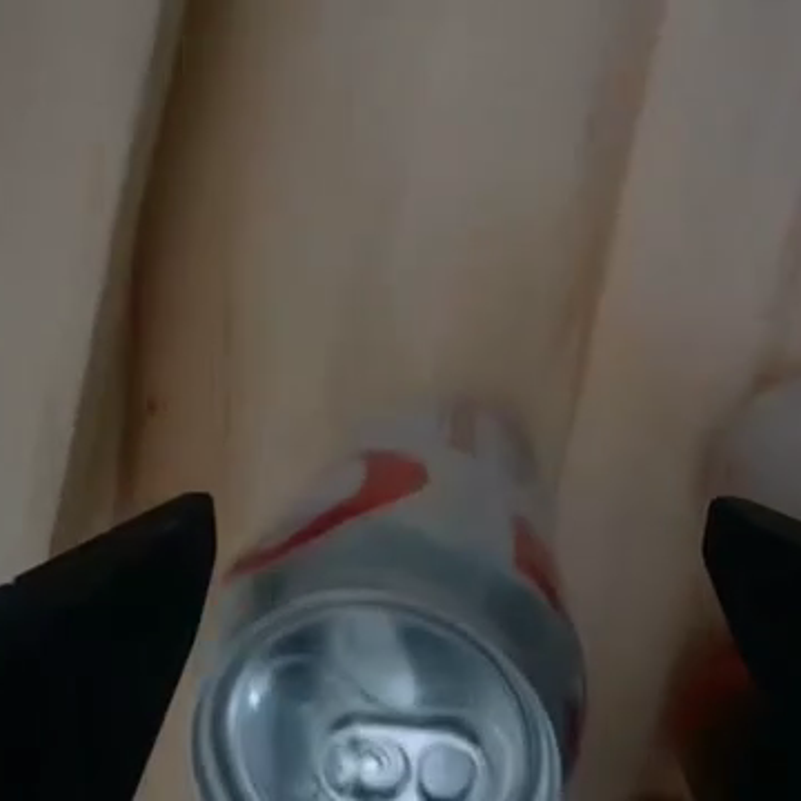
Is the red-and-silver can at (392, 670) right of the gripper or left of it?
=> I'm going with left.
